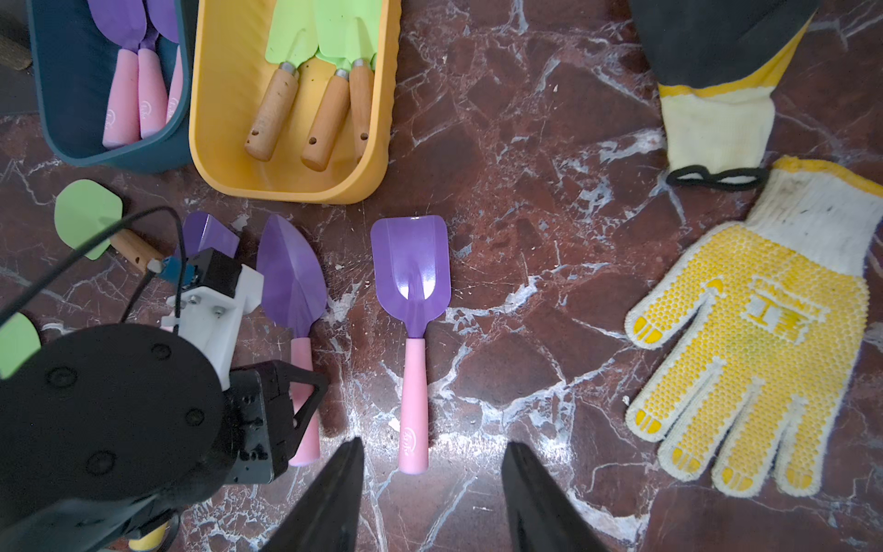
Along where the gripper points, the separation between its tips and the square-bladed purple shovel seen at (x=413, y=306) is 17.8 cm.
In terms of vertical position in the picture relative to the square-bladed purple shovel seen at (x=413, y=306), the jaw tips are further down.
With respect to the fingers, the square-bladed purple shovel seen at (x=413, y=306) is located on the left.
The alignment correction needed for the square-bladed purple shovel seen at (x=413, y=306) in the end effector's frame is 1.9 cm left and 5.9 cm down.
